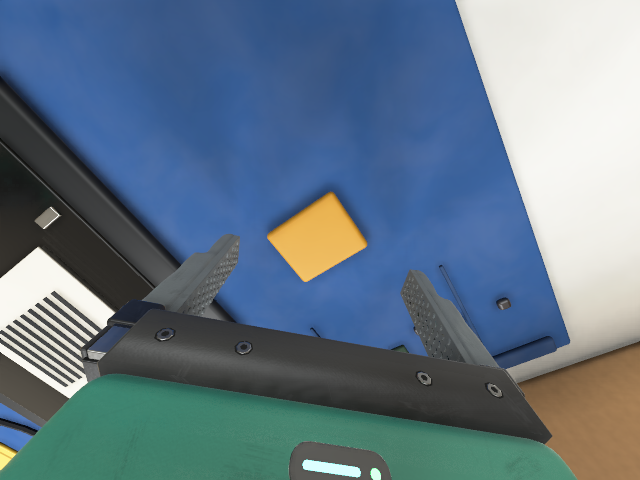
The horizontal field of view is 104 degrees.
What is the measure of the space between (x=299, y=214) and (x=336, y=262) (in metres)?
0.047

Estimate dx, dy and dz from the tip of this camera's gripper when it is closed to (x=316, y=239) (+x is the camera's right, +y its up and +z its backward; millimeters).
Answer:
(-5, 17, -20)

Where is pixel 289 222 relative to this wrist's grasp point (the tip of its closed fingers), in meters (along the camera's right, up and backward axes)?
(-0.024, 0.029, -0.016)

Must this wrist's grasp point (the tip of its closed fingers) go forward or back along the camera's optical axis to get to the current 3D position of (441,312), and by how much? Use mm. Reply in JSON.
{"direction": "back", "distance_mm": 40}

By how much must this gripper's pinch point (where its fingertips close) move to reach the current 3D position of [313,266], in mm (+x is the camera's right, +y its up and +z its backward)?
(-7, -4, -29)

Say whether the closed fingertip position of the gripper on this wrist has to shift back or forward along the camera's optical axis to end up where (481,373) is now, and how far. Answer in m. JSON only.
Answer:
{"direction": "back", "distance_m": 0.088}

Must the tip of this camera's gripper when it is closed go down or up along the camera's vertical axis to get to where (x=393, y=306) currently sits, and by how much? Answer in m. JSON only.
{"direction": "down", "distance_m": 0.041}

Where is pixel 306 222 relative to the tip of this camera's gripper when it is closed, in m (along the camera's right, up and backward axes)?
(-0.012, 0.029, -0.015)

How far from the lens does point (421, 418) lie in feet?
0.197

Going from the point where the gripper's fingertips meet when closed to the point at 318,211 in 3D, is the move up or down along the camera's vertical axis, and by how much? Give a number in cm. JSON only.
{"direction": "up", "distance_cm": 3.7}

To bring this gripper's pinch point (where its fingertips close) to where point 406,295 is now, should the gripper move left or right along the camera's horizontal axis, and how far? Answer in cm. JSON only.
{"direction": "right", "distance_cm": 5.3}

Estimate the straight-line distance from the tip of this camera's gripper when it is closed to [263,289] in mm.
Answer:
74

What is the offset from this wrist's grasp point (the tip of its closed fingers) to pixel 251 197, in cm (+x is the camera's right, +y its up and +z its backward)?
(-5.2, 4.8, -1.7)

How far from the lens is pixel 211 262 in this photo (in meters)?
0.124

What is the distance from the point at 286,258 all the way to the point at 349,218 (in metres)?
0.057

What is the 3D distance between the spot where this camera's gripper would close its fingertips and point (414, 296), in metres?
0.059

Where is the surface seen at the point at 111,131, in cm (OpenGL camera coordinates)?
(-13.9, 7.2, -16.6)

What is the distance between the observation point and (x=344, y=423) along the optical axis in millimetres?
54

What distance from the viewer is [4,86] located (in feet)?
0.497

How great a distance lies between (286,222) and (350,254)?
5.3 centimetres
